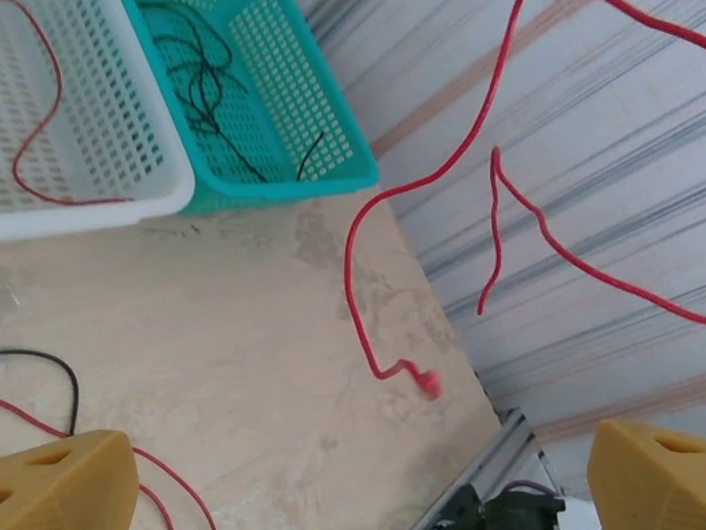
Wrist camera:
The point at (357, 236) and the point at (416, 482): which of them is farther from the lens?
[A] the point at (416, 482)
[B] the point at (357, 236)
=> [B] the point at (357, 236)
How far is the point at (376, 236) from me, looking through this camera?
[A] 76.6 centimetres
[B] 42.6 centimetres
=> [A] 76.6 centimetres
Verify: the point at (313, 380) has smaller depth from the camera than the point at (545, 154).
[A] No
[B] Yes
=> [B] Yes
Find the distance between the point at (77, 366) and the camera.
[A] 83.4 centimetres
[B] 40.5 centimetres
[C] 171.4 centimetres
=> [B] 40.5 centimetres
